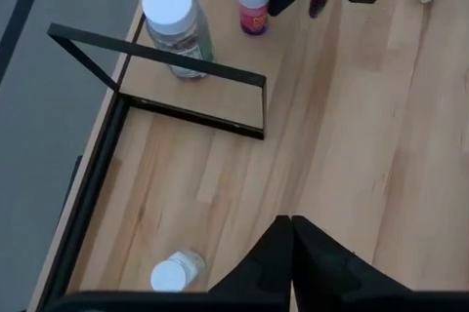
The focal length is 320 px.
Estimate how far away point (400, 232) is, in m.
0.429
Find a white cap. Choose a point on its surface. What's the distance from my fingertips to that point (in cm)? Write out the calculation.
Where the fingertips would meet: at (294, 233), depth ≈ 11.0 cm
White cap: at (163, 19), depth ≈ 30.1 cm
Ahead = object depth - fingertip depth = 30.1 - 11.0 = 19.1 cm
Right of the fingertips ≈ -10.7 cm
Down from the fingertips ≈ -17.1 cm
Straight-line distance = sqrt(ahead^2 + right^2 + down^2) = sqrt(19.1^2 + (-10.7)^2 + (-17.1)^2) = 27.8 cm
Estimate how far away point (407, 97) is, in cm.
45.8
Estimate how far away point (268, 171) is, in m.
0.441
